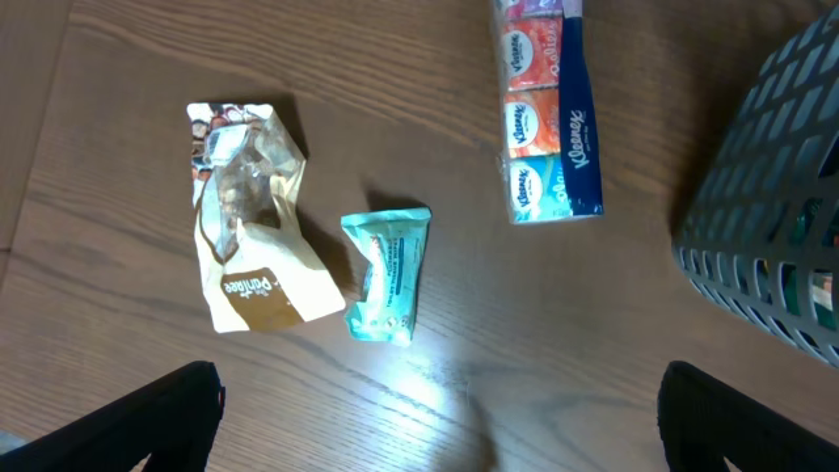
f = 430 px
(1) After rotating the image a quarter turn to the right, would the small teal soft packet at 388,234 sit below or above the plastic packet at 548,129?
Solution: Above.
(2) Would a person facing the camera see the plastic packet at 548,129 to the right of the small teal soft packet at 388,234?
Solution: No.
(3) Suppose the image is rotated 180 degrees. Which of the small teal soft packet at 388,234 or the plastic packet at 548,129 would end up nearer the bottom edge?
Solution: The plastic packet.
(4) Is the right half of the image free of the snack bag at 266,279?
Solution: Yes.
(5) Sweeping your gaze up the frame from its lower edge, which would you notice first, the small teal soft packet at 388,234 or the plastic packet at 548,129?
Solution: The small teal soft packet.
